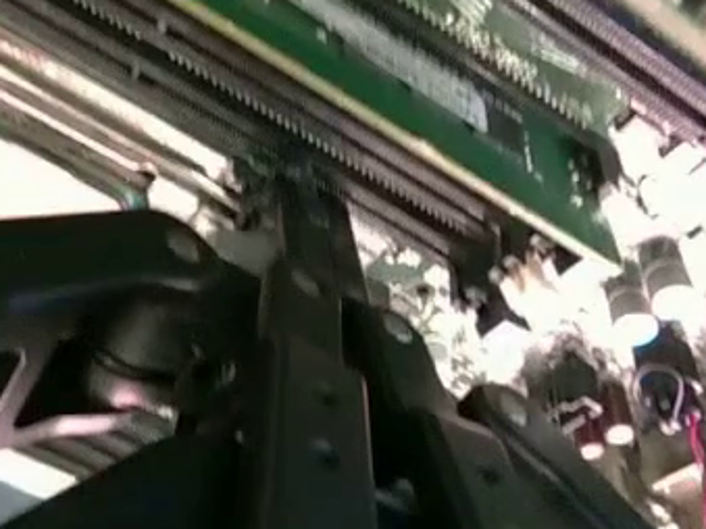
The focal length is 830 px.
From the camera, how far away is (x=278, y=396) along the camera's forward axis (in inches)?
3.47

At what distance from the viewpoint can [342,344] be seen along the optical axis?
0.386 feet

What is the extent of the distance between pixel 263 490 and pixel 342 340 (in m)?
0.04

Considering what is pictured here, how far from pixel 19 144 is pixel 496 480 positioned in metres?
0.10

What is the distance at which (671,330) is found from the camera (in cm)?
17.9

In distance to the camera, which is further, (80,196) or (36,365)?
(80,196)

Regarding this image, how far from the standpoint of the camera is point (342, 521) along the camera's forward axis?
0.08 meters

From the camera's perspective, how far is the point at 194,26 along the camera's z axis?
0.439 ft

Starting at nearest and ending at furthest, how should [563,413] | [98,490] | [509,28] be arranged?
[98,490] → [509,28] → [563,413]

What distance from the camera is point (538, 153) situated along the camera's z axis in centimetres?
13.3

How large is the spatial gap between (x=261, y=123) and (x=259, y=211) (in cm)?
1.6

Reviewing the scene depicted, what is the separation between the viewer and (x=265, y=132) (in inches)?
5.83

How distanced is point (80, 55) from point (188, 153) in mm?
27

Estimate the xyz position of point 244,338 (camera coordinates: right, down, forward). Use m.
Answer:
(-0.014, 0.010, 0.109)

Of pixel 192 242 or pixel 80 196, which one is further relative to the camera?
pixel 80 196

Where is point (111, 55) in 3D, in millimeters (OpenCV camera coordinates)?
(-42, -36, 138)

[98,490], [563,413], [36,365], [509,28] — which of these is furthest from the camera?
[563,413]

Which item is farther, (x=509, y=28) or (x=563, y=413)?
(x=563, y=413)

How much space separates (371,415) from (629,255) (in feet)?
0.27

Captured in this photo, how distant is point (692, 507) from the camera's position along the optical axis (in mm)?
195

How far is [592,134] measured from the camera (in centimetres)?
14.7

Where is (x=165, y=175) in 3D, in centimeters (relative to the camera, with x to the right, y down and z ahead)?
(-3.6, -1.7, 15.4)

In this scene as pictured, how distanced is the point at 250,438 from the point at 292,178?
0.07 meters
